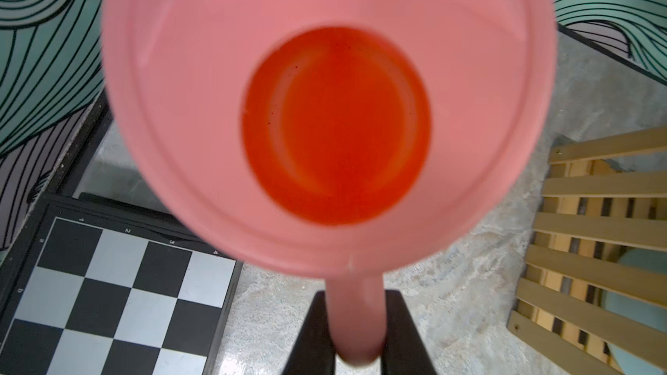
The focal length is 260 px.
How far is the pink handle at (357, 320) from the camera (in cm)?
6.3
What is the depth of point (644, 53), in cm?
36.5
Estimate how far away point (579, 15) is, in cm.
35.2
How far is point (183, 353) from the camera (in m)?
0.208
